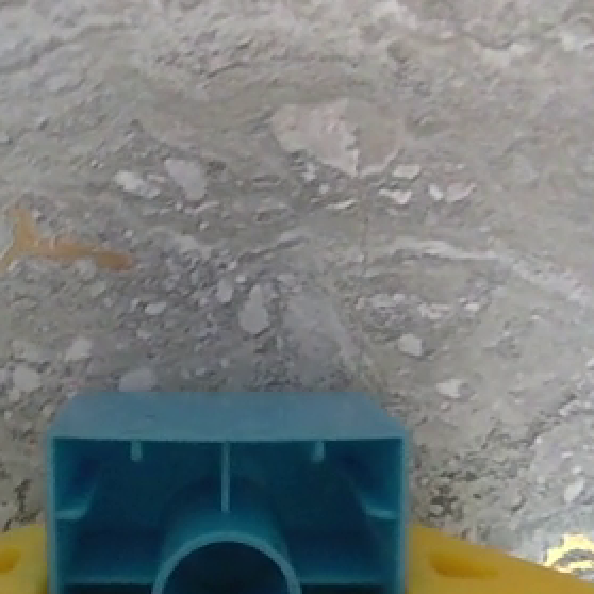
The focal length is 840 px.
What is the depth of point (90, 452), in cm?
7.7
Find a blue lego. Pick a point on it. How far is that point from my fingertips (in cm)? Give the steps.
Where the fingertips would meet: pixel (222, 571), depth ≈ 9.3 cm
Blue lego: pixel (226, 526), depth ≈ 7.2 cm
Forward = object depth - fingertip depth = 7.2 - 9.3 = -2.1 cm
Right of the fingertips ≈ 0.0 cm
Down from the fingertips ≈ -1.2 cm
Straight-line distance = √(forward² + right² + down²) = √((-2.1)² + 0.0² + (-1.2)²) = 2.4 cm
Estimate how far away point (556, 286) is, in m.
0.096
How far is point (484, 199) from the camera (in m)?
0.096
